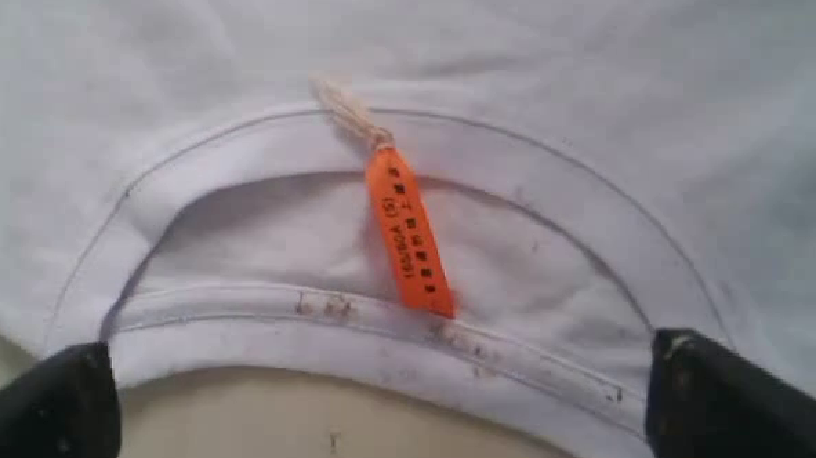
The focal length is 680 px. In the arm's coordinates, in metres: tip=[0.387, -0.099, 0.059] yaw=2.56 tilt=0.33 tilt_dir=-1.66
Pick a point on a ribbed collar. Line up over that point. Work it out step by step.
Ribbed collar: pixel (347, 334)
Where the gripper would land: (419, 301)
Gap right in the picture ≈ -0.022 m
Gap up in the picture ≈ -0.012 m
Picture right, in the arm's axes = (cos(yaw), sin(yaw)) = (cos(2.56), sin(2.56)) = (-0.836, 0.549)
Picture up, in the arm's axes = (-sin(yaw), cos(yaw)) = (-0.549, -0.836)
Move = gap right · picture right + gap up · picture up = -0.022 · (-0.836, 0.549) + (-0.012) · (-0.549, -0.836) = (0.025, -0.002) m
Goal = tip + move = (0.387, -0.099) + (0.025, -0.002) = (0.412, -0.101) m
Length of the move = √(0.025² + (-0.002)²) = 0.025 m
Lined up to begin with (within 0.02 m)? 0.025 ≥ 0.02, so no
